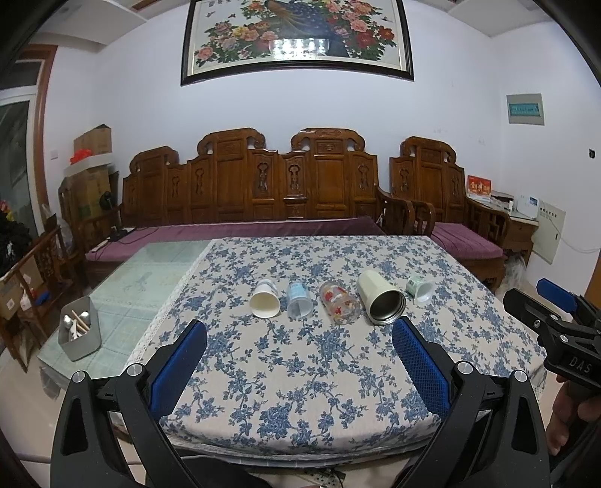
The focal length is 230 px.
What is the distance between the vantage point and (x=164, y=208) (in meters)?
1.581

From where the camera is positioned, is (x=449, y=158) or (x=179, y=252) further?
(x=449, y=158)

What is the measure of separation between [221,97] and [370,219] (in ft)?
4.701

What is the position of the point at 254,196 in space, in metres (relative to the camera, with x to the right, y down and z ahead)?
(-0.325, -0.415, 1.571)

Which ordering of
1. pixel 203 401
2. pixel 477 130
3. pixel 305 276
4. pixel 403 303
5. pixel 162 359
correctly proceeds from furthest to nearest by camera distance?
pixel 477 130 > pixel 305 276 > pixel 403 303 > pixel 203 401 > pixel 162 359

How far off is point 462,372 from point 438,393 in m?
0.012

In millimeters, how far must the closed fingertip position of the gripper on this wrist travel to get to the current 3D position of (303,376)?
301

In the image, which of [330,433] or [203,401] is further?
[203,401]

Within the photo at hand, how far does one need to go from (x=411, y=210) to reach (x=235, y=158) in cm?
121.5

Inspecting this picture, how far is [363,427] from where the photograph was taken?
0.271 meters

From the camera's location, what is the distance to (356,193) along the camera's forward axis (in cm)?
155.4

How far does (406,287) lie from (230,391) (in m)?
0.511

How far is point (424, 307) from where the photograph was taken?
0.527m

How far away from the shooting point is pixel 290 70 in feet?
4.214

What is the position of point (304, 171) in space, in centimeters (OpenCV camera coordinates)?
(2.5, -58.1, 153.3)

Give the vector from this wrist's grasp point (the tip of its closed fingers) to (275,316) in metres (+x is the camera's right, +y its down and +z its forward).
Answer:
(-0.059, 0.108, 0.393)

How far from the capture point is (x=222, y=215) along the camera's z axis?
159.4 cm

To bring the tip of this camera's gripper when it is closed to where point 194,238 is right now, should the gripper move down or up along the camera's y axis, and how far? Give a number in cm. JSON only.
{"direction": "up", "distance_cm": 13.5}

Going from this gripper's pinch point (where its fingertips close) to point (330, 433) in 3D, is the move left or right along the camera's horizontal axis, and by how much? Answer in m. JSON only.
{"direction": "right", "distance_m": 0.045}

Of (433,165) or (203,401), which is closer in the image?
(203,401)

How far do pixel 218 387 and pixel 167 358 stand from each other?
33.7cm

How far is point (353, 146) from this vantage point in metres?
1.503

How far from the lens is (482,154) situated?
1413 millimetres

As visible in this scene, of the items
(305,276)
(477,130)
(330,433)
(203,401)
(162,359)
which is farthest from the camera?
(477,130)

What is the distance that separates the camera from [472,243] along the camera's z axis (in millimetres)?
1116

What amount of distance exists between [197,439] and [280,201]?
1466 mm

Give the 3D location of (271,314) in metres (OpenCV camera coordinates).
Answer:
(-0.068, 0.136, 0.520)
